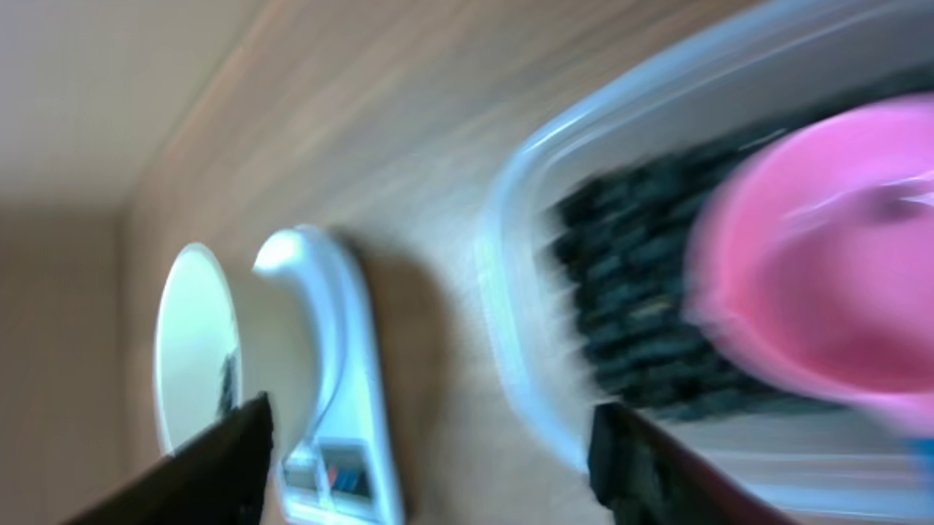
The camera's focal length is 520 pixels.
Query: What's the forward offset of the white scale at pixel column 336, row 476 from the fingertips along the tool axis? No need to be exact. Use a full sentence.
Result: The forward offset of the white scale at pixel column 336, row 476 from the gripper's fingertips along the tool axis is 191 millimetres.
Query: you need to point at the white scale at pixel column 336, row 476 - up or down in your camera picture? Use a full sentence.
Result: To face the white scale at pixel column 336, row 476 head-on, the arm should shift in its camera frame down.
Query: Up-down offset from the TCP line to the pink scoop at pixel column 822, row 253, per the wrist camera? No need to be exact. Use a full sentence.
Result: In the gripper's own frame, the pink scoop at pixel column 822, row 253's up/down displacement from the approach line is 5 millimetres up.
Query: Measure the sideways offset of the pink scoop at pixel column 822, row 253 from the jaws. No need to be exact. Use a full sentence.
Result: Seen from the wrist camera, the pink scoop at pixel column 822, row 253 is offset from the fingertips by 110 millimetres right.
